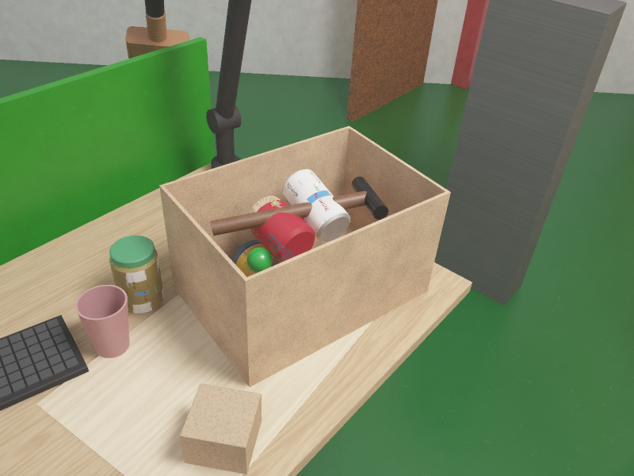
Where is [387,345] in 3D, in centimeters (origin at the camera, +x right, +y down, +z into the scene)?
(11.8, 17.8, 95.4)

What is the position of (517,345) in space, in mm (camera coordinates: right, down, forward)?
(760, 408, 2184)

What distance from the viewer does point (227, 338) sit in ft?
2.875

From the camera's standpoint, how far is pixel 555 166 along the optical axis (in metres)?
1.946

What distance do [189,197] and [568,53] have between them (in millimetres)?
1351

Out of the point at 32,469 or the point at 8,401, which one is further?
the point at 8,401

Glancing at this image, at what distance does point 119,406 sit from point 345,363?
34.7 centimetres

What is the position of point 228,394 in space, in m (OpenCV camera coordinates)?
(-0.120, 0.213, 0.783)

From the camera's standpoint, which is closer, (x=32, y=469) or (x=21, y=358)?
(x=32, y=469)

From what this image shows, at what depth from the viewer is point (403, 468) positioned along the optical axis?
176.9cm

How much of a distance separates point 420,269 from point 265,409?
358 millimetres

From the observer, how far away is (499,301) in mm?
2351

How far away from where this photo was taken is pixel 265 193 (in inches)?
40.77

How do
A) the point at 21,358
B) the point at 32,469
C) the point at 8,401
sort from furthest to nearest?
the point at 21,358 → the point at 8,401 → the point at 32,469

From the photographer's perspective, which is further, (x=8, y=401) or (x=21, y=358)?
(x=21, y=358)

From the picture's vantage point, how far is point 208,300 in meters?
0.889

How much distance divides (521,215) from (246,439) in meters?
1.639

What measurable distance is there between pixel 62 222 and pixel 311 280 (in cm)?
65.6

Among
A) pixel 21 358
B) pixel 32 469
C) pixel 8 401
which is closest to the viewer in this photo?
pixel 32 469

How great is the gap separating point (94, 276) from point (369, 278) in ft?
1.662

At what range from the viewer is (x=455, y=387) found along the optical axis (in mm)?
2016

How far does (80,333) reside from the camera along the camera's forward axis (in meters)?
0.941

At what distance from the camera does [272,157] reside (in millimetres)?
997
